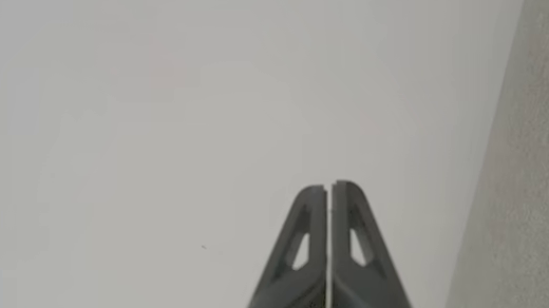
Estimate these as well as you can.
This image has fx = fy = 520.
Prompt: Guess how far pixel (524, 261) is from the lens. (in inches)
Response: 12.9 in

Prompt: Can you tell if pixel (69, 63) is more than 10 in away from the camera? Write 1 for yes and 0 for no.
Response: 1

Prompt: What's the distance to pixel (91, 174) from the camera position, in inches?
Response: 23.8 in

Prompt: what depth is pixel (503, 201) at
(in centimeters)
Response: 37.3 cm

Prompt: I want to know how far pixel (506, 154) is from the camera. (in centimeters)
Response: 37.3 cm

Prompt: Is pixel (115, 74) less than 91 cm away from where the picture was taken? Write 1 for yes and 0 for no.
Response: 1

